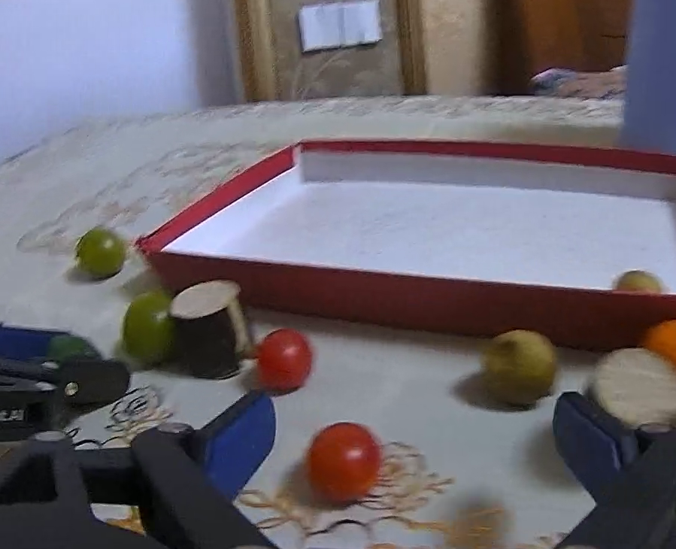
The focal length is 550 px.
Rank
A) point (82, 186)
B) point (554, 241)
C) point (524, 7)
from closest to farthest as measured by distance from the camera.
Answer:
point (554, 241), point (82, 186), point (524, 7)

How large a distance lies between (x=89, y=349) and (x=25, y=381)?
0.064 m

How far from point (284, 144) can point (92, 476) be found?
0.549 metres

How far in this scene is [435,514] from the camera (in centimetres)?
16.9

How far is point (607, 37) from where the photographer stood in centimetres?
126.0

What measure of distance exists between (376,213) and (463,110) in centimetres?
33.4

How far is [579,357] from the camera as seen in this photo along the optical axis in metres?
0.225

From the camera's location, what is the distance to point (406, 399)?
0.222 m

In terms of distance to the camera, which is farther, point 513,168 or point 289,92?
point 289,92

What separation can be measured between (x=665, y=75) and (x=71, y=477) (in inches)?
19.43

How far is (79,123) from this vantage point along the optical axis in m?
1.046

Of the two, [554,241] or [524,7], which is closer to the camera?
[554,241]

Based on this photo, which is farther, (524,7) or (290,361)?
(524,7)

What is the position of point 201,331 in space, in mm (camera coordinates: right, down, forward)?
(-60, 25, 241)

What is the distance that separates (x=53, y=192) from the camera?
1.880 ft

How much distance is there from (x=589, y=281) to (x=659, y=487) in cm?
22.6

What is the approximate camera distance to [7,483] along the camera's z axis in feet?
0.243

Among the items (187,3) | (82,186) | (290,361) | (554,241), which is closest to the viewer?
(290,361)

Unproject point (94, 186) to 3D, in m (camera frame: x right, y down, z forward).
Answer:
(-0.268, -0.093, 0.566)

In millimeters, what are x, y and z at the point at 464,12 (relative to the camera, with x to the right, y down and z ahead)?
(289, -632, 1221)

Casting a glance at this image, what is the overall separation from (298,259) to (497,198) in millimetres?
147

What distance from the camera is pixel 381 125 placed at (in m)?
0.622

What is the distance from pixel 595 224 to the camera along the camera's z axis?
1.077 feet
